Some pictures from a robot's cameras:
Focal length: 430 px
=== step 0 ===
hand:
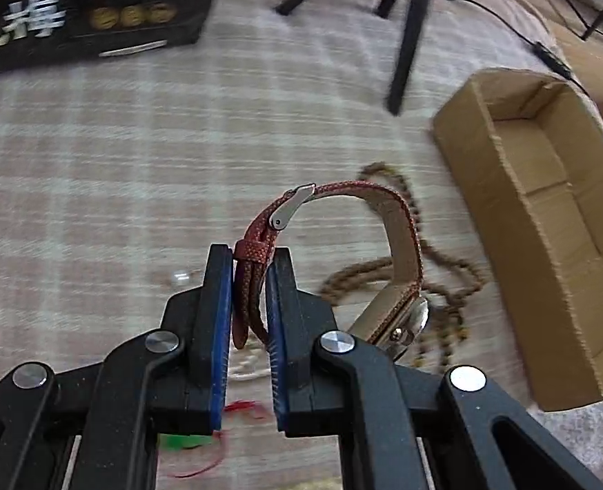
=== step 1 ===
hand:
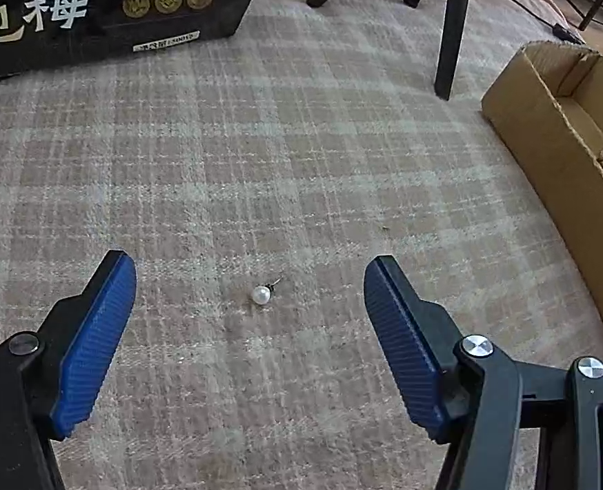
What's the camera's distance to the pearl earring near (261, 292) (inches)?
7.5 inches
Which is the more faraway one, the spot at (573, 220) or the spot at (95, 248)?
the spot at (573, 220)
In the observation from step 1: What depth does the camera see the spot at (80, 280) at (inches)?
6.7 inches
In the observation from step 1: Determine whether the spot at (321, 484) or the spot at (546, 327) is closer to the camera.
the spot at (321, 484)
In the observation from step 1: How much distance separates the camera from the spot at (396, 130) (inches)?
10.4 inches
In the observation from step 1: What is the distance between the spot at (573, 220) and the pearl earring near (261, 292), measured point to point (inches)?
8.4 inches
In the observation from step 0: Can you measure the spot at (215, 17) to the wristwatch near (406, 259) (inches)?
10.9 inches
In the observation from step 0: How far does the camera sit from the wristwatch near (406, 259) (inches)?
5.1 inches
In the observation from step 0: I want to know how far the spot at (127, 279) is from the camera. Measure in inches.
8.5 inches
